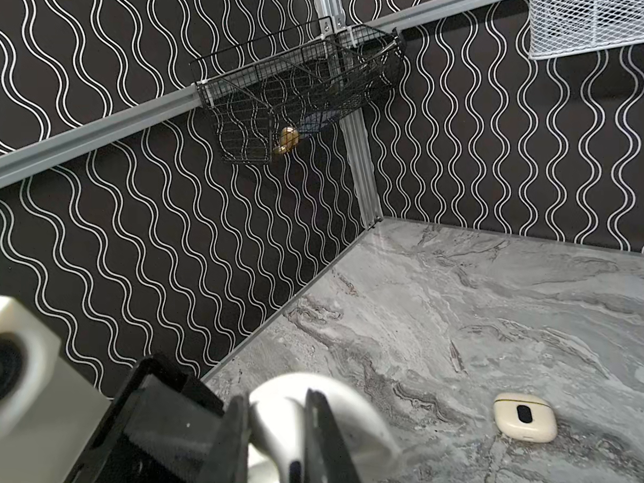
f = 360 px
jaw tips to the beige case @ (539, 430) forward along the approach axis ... 6 inches
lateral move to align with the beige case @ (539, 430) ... right by 10 inches
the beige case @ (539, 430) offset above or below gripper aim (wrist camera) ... down by 10 inches
